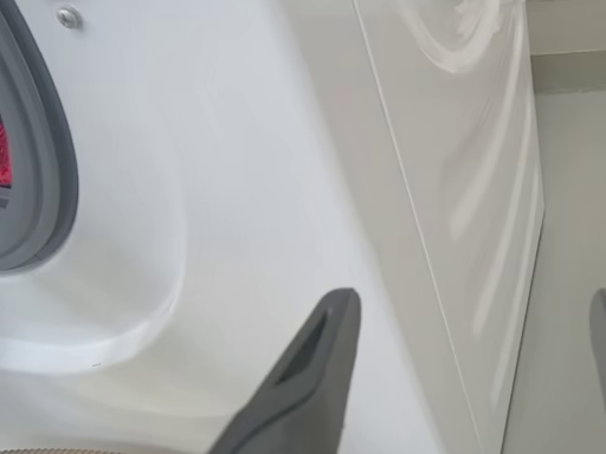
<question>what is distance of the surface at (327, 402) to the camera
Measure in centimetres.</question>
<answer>In this image, the depth of the surface at (327, 402) is roughly 8.4 centimetres.</answer>
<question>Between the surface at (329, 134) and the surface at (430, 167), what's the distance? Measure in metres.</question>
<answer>The distance separating the surface at (329, 134) and the surface at (430, 167) is roughly 0.102 metres.</answer>
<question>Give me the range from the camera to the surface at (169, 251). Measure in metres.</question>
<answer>The estimated depth of the surface at (169, 251) from the camera is 0.305 metres.</answer>
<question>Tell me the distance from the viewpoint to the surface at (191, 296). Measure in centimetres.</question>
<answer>The estimated depth of the surface at (191, 296) from the camera is 31.3 centimetres.</answer>
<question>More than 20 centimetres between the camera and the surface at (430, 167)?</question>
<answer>Yes.</answer>
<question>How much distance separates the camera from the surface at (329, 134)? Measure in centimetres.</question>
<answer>The range from the camera to the surface at (329, 134) is 21.2 centimetres.</answer>
